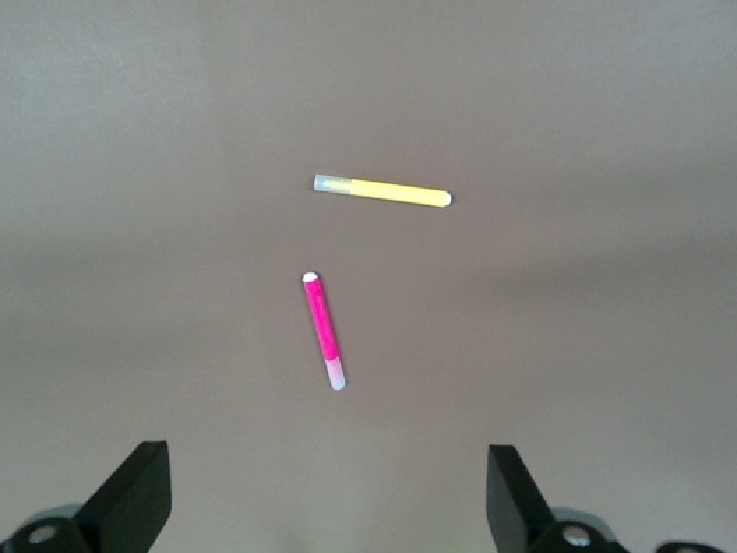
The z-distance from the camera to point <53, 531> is 10.8 cm.
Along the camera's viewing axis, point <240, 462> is 63.2 cm out.
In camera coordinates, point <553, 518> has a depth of 11.8 cm.
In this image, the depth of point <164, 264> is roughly 55.6 cm.
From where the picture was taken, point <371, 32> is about 48.2 cm away.
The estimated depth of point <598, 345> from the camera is 57.5 cm.
